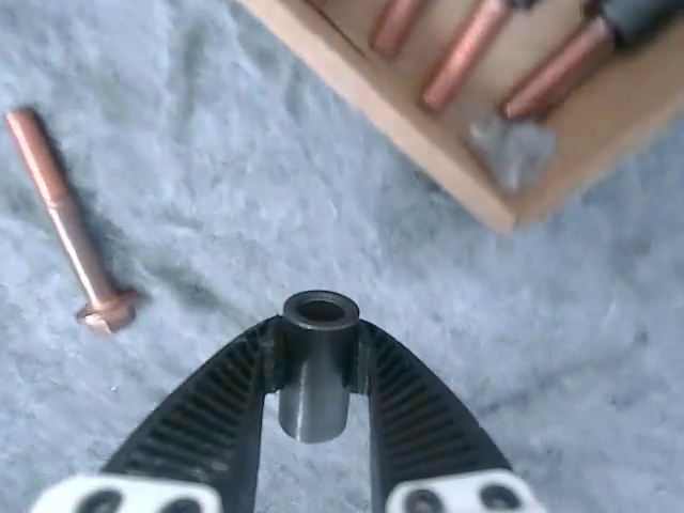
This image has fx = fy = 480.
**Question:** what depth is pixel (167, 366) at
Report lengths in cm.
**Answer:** About 18.2 cm from the camera.

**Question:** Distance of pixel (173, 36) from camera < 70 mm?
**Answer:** no

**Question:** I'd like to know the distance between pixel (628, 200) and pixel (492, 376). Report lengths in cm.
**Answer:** 7.8 cm

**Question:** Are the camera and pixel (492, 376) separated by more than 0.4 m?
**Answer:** no

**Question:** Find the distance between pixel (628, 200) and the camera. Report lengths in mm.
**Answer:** I'd say 153 mm.

